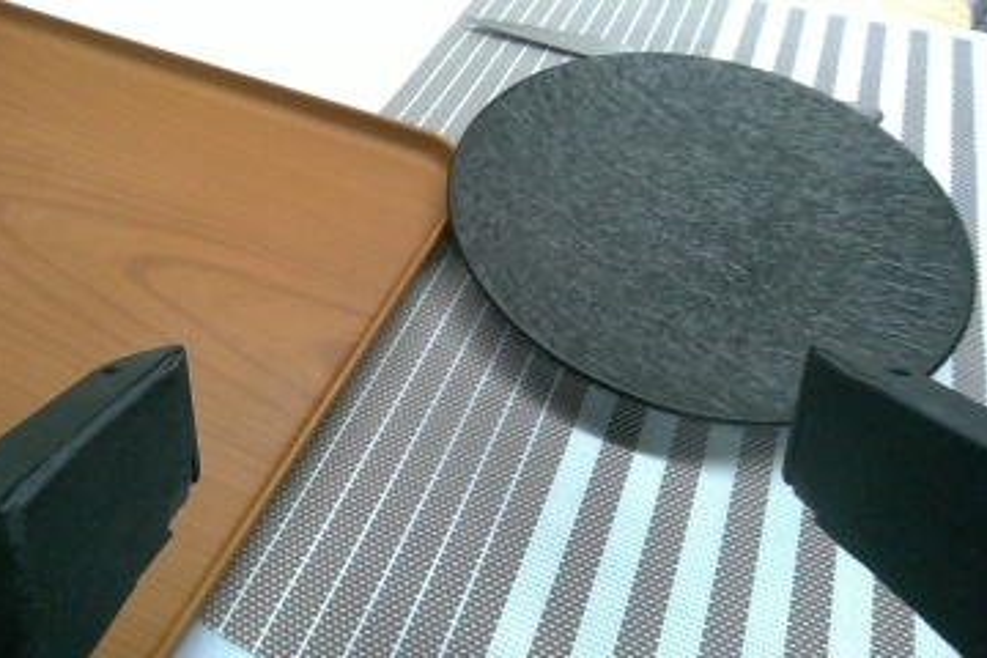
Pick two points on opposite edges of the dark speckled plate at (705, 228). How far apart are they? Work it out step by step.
Actual span ≈ 20.6 cm
Edge pixels: (459, 155), (963, 323)
Span in the image = √((963 - 459)² + (323 - 155)²) = 531 px
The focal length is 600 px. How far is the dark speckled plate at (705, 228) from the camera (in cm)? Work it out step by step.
Distance = focal length · actual span / span in the image = 600 · 20.6 / 531 = 23.3 cm
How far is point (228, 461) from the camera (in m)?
0.210
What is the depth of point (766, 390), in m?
0.204
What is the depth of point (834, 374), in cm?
8.1
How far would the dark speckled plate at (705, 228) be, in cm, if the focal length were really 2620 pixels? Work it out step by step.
Distance = focal length · actual span / span in the image = 2620 · 20.6 / 531 = 101.6 cm
